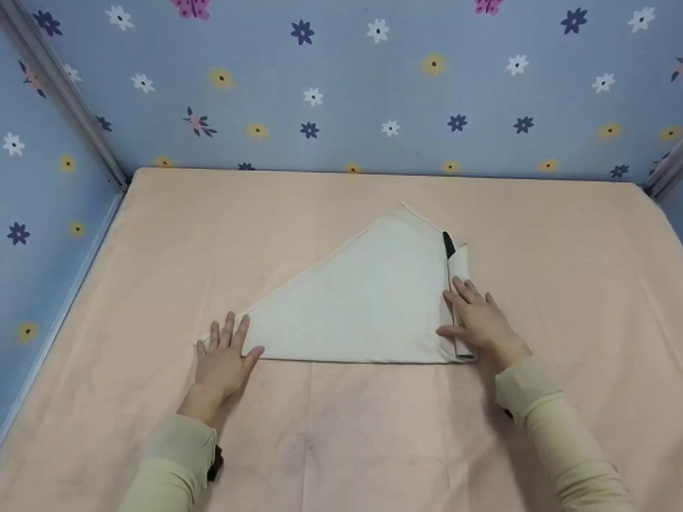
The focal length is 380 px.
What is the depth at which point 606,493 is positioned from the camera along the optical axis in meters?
0.363

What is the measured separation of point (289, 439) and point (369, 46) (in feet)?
2.094

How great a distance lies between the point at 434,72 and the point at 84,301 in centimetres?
73.4

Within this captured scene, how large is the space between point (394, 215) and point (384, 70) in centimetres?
26.5

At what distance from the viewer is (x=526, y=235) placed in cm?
74.3

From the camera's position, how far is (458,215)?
0.775m

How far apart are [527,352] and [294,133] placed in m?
0.590

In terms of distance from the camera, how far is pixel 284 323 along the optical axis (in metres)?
0.653

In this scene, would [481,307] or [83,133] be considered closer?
[481,307]

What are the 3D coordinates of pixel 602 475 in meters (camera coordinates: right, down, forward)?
(0.267, 0.224, 0.375)

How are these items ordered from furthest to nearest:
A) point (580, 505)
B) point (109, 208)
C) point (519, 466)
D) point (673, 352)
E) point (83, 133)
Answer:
point (109, 208) > point (83, 133) > point (673, 352) > point (519, 466) > point (580, 505)

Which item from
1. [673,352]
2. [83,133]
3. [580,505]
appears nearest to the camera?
[580,505]

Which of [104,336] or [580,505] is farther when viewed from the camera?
[104,336]

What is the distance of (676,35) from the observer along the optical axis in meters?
0.607

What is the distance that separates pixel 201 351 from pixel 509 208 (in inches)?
25.40

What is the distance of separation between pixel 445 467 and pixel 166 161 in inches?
31.63

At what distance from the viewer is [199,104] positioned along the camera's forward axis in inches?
29.83

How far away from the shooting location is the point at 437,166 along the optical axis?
0.834m

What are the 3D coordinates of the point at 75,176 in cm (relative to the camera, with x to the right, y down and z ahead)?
(-52.1, -15.6, 77.8)

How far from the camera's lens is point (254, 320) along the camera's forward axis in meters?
0.657

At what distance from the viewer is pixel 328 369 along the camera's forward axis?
1.975ft

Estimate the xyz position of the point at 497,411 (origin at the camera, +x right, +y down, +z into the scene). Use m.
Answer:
(0.232, 0.232, 0.555)

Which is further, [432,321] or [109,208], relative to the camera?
[109,208]
